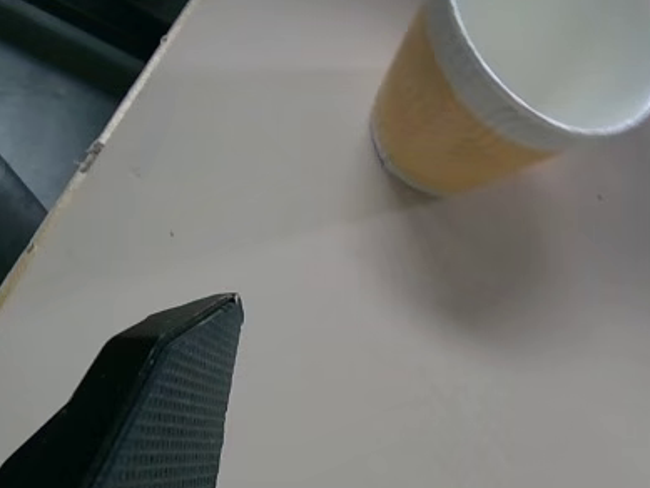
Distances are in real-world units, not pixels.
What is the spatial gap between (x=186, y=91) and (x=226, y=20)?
0.114 feet

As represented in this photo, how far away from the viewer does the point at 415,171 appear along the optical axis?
0.775 ft

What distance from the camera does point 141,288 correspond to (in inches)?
8.66

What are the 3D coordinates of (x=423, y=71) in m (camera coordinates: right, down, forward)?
(0.030, -0.053, 0.199)

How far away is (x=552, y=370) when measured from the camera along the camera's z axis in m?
0.247

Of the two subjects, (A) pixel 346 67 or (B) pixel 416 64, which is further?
(A) pixel 346 67

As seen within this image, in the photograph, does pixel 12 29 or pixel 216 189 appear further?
pixel 12 29

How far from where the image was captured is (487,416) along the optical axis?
0.774 feet

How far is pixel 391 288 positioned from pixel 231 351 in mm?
147

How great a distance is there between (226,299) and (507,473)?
171mm

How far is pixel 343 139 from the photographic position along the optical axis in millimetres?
255

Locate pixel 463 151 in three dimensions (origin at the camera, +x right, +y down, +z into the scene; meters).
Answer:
(0.044, -0.030, 0.207)

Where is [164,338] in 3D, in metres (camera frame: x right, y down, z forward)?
(-0.019, 0.011, 0.080)

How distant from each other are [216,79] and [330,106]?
1.70 inches

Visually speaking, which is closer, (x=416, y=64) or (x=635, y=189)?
(x=416, y=64)

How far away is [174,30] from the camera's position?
0.822 ft

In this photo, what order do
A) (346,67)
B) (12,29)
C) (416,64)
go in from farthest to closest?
(12,29) > (346,67) > (416,64)

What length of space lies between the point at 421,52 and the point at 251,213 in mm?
82

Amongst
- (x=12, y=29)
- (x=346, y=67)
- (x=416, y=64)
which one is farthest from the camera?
(x=12, y=29)

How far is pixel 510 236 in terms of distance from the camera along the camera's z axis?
26.0cm

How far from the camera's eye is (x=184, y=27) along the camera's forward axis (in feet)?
0.828

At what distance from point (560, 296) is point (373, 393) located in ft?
0.288

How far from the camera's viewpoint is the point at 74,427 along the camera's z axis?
0.069 m
